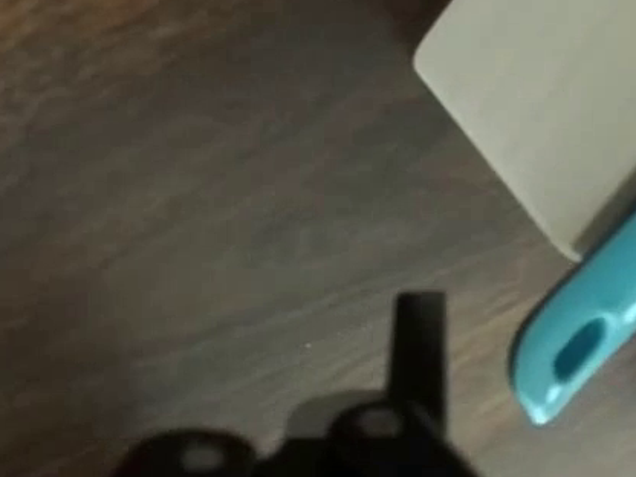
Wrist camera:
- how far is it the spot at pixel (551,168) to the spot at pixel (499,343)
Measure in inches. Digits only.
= 3.7
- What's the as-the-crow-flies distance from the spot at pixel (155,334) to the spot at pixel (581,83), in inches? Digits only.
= 3.9
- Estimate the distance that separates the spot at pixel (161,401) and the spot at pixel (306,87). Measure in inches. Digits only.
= 2.9
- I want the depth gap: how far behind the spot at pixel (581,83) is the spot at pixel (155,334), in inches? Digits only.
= 2.2
